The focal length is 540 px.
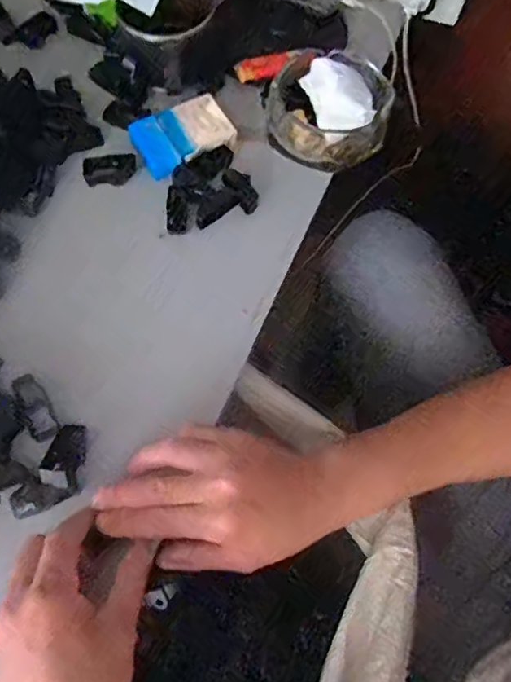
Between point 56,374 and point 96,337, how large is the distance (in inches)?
1.81

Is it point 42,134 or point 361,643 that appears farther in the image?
point 42,134

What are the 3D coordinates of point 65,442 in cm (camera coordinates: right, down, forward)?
(-14.5, 7.7, 39.7)

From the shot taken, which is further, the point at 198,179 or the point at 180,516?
the point at 198,179

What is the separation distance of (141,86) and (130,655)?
1.635ft

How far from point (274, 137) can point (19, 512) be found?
400mm

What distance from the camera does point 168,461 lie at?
1.248 feet

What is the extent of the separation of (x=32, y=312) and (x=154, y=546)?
8.47 inches

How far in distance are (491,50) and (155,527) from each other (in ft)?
2.17

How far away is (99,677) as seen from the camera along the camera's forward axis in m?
0.29

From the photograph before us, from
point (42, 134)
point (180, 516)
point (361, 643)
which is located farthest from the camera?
point (42, 134)

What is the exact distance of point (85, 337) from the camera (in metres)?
0.44

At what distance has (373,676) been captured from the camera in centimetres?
38.5

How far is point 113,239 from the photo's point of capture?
485 millimetres

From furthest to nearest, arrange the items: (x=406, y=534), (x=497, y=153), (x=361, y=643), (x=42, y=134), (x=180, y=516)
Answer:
1. (x=497, y=153)
2. (x=42, y=134)
3. (x=406, y=534)
4. (x=361, y=643)
5. (x=180, y=516)

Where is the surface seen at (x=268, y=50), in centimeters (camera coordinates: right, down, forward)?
(1.0, -30.5, 58.4)

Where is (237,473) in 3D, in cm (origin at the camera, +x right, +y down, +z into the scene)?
(-1.4, 9.0, 36.5)

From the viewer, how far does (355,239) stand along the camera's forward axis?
0.53m

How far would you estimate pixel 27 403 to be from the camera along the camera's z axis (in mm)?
402

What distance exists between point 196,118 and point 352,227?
182 millimetres

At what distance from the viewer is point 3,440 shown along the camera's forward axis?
0.39 meters

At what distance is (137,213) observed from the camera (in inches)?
19.56

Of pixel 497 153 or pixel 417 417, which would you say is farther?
pixel 497 153
